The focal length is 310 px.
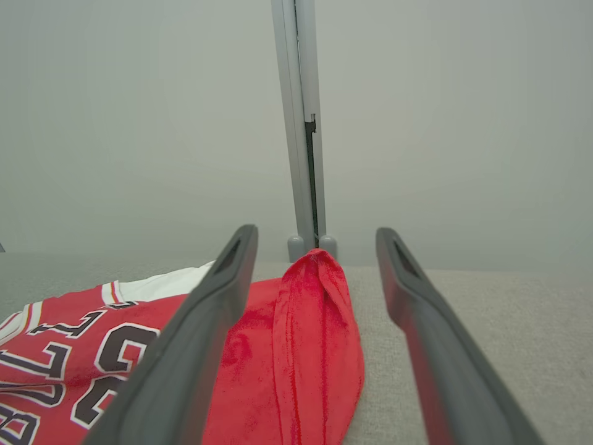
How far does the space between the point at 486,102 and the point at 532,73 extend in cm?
7.2

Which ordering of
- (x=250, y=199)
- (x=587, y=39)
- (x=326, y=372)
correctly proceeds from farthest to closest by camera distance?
(x=250, y=199) > (x=587, y=39) > (x=326, y=372)

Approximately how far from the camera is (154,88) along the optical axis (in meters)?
0.59

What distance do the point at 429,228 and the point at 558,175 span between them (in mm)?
234

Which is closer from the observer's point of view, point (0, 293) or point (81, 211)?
point (0, 293)

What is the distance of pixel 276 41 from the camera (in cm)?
49.7

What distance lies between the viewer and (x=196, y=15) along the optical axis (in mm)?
507

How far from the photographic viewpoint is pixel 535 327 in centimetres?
24.8

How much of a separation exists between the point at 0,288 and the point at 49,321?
0.539 ft

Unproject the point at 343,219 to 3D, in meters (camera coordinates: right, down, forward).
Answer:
(0.097, -0.008, 0.626)

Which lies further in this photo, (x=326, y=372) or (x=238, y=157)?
(x=238, y=157)

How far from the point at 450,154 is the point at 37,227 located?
1.05 metres

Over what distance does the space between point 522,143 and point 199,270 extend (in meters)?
0.54

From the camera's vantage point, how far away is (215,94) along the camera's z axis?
0.56 m

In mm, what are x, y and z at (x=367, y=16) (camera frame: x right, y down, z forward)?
(108, -316, 449)

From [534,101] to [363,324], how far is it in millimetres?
454

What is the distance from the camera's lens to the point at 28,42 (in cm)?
60.6

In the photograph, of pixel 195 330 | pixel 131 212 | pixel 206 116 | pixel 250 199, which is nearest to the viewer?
pixel 195 330

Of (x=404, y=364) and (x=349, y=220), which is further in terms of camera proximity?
(x=349, y=220)

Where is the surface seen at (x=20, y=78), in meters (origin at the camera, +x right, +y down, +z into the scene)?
(-0.581, -0.302, 0.650)

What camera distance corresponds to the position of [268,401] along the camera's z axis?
20.7 cm

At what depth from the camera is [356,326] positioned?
0.25 metres

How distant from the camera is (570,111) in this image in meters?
0.43
